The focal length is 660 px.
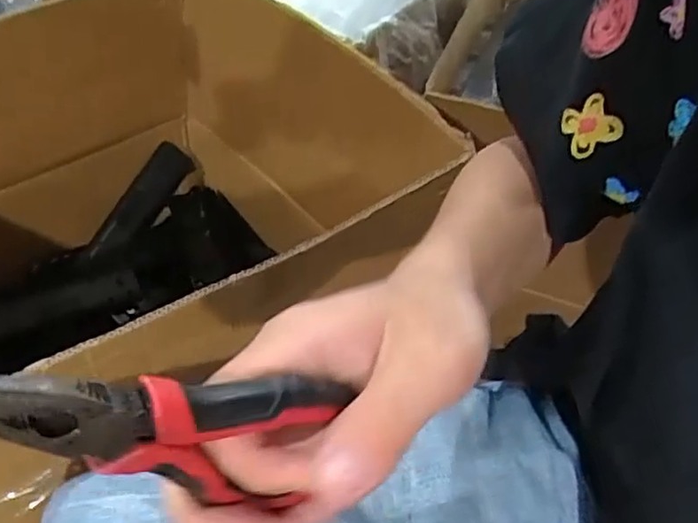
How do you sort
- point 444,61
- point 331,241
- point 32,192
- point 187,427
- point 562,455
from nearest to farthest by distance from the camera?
1. point 187,427
2. point 562,455
3. point 331,241
4. point 444,61
5. point 32,192

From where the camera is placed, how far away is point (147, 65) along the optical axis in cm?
96.0

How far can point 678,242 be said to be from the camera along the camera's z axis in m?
0.292

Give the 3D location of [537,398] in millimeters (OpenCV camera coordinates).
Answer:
(127, 98, 484)

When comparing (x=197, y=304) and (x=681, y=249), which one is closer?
(x=681, y=249)

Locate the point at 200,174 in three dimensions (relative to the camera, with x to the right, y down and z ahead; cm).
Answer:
(-26.0, -14.8, 111.6)

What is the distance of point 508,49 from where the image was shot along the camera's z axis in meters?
0.412

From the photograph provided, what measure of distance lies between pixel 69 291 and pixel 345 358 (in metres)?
0.814

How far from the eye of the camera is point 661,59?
1.085 feet

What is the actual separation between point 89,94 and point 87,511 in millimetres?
698

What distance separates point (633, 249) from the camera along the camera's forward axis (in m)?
0.306

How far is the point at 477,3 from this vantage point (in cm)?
89.7

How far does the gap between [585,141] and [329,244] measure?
0.233m

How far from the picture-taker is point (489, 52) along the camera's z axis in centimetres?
100.0

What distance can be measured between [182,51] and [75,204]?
29.1 cm

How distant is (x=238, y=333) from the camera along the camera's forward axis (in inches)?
20.99

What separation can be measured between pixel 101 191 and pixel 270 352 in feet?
3.025

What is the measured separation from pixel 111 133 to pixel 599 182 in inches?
33.67

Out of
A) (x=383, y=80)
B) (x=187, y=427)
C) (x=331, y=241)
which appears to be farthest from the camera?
(x=383, y=80)

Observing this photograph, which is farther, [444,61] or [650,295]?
[444,61]

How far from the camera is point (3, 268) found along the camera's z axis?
969 millimetres

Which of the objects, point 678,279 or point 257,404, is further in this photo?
point 678,279

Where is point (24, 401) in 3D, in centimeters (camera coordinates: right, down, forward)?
(-7.3, 3.1, 13.5)
